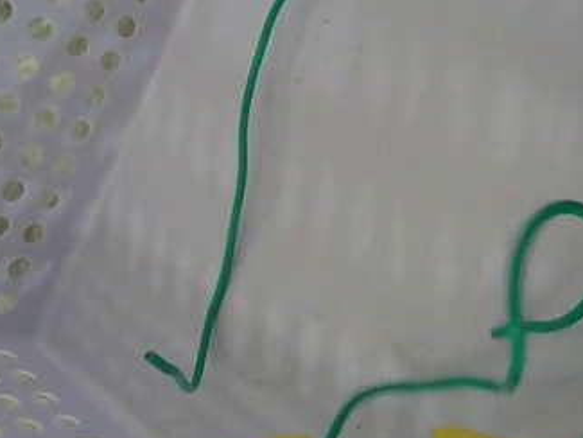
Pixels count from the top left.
**Question:** What's the 3D distance the point at x=61, y=406 to the point at x=47, y=386? Measure in centimeters. Digits only.
**Answer:** 1.3

**Question:** camera to the point at x=573, y=411 longer than camera to the point at x=264, y=288? Return a boolean.
**Answer:** False

**Question:** I'd like to know which is nearer the camera: the point at x=442, y=144 or the point at x=61, y=406.
**Answer:** point at x=442, y=144

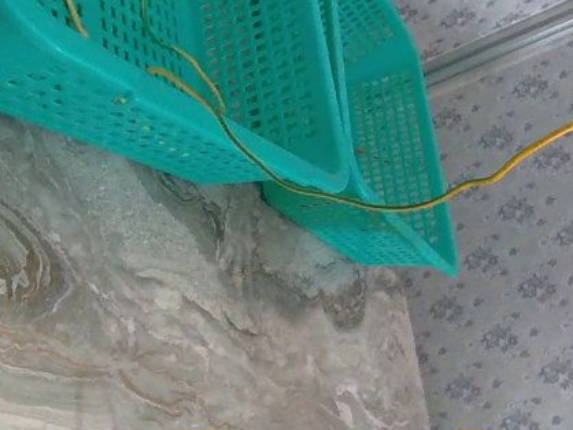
**Question:** What's the 3D distance the point at x=133, y=288 to the point at x=311, y=416? Measure in centimeters. Digits only.
**Answer:** 20.5

**Question:** camera to the point at x=305, y=155 longer than camera to the point at x=501, y=295? Return a boolean.
**Answer:** False

**Question:** I'd like to know which is nearer the camera: the point at x=549, y=278 or the point at x=310, y=204.
**Answer:** point at x=310, y=204

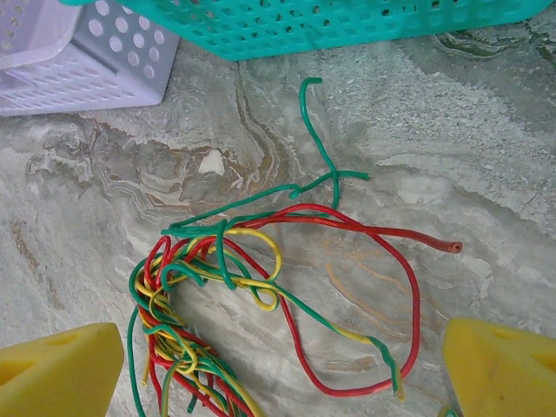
**Question:** What's the 3D distance the point at x=490, y=63 to the point at x=458, y=345? Measure in centimeters. Digits only.
**Answer:** 14.8

**Question:** camera to the point at x=23, y=21 longer than camera to the point at x=498, y=63? Return a boolean.
**Answer:** True

**Question:** I'd like to know which is nearer the camera: the point at x=492, y=384 or the point at x=360, y=293.
**Answer:** point at x=492, y=384

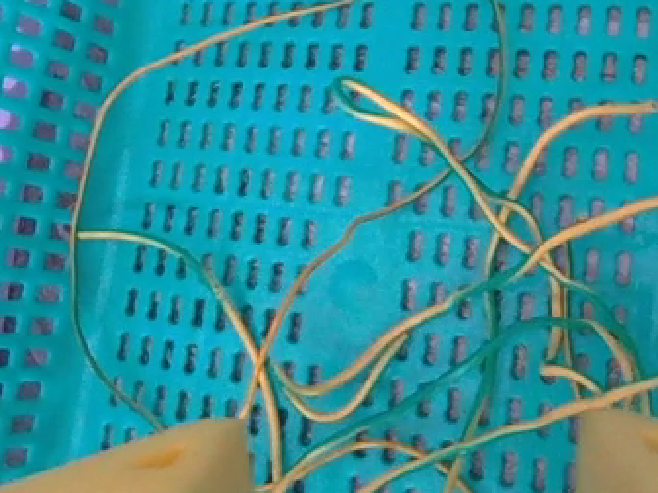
**Question:** What's the 3D distance the point at x=222, y=321 to the point at x=128, y=360? Measure in centimeters. Digits only.
**Answer:** 3.5

